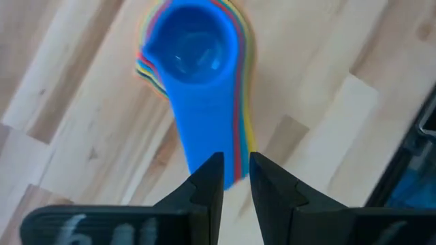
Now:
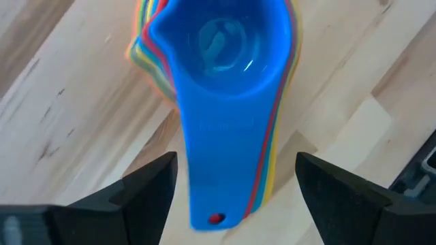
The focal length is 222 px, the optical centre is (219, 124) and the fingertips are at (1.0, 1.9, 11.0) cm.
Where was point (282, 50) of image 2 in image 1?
[232, 47]
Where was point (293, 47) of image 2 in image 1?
[242, 44]
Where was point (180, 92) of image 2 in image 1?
[169, 88]
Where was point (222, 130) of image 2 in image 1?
[201, 111]
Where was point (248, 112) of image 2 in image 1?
[217, 95]
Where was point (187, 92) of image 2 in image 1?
[173, 87]
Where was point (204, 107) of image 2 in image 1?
[185, 96]
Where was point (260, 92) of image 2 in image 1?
[222, 80]
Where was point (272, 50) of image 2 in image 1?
[226, 50]
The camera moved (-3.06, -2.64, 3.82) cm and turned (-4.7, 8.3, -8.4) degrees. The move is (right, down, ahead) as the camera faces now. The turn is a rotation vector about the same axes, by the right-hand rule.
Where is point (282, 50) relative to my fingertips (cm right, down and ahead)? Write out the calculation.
In image 1: (232, 47)
Lens distortion: small
Without the rotation = (232, 47) rotated by (4.7, -8.3, 8.4) degrees = (213, 27)
Disparity in x = 213 - 282 = -69 px
Pixels from centre = 213 - 219 = -6 px
Depth = (focal length * move right - pixels from centre * move ahead) / disparity = (222 * (-3.06) - (-6) * 3.82) / (-69) = (-679.32 - (-22.92)) / (-69) = -656.4 / (-69) = 9.5 cm
Right of the camera = (x - centre x) * depth / focal length = (282 - 219) * 9.5 / 222 = 2.7 cm
Down from the camera = (y - centre y) * depth / focal length = (50 - 124) * 9.5 / 222 = -3.2 cm
From the fingertips = (right, down, depth) - fingertips = (2.7, -3.2, 9.5) - (1.0, 1.9, 11.0) = (1.7, -5.1, -1.5) cm
Between the fingers? no
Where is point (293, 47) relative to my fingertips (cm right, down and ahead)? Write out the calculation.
In image 1: (242, 44)
Lens distortion: small
Without the rotation = (242, 44) rotated by (4.7, -8.3, 8.4) degrees = (223, 26)
Disparity in x = 223 - 293 = -70 px
Pixels from centre = 223 - 219 = 4 px
Depth = (focal length * move right - pixels from centre * move ahead) / disparity = (222 * (-3.06) - 4 * 3.82) / (-70) = (-679.32 - 15.28) / (-70) = -694.6 / (-70) = 9.9 cm
Right of the camera = (x - centre x) * depth / focal length = (293 - 219) * 9.9 / 222 = 3.3 cm
Down from the camera = (y - centre y) * depth / focal length = (47 - 124) * 9.9 / 222 = -3.4 cm
From the fingertips = (right, down, depth) - fingertips = (3.3, -3.4, 9.9) - (1.0, 1.9, 11.0) = (2.3, -5.3, -1.1) cm
Between the fingers? no
